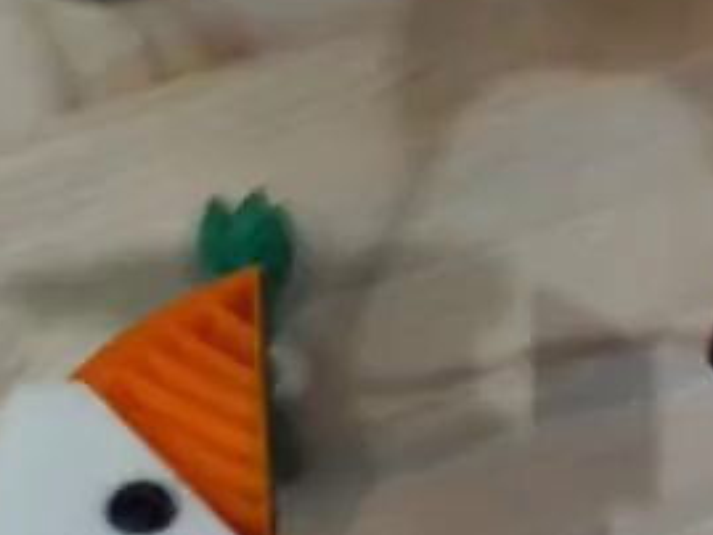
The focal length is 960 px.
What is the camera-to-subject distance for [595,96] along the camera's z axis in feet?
1.19

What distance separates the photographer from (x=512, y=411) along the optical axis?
1.138 feet

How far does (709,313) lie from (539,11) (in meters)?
0.12

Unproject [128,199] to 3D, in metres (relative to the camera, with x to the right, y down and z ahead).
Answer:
(-0.080, -0.024, 0.334)

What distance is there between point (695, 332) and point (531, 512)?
0.288 feet

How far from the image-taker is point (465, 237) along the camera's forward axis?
1.147 ft

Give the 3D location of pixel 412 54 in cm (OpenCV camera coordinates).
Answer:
(1.9, -7.7, 35.3)

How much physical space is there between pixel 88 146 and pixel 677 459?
0.774ft

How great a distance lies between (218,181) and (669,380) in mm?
175

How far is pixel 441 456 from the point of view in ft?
1.12

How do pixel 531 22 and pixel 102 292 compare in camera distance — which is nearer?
pixel 102 292

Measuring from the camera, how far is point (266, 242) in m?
0.32

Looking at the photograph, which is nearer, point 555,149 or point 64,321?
point 64,321

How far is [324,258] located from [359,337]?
3.1 cm

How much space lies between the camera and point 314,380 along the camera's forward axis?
0.34 metres

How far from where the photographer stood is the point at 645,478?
13.85 inches

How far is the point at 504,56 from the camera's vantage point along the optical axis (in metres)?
0.36

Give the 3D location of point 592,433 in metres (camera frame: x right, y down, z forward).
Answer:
(0.083, 0.059, 0.350)

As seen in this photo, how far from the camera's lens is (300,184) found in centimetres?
34.3
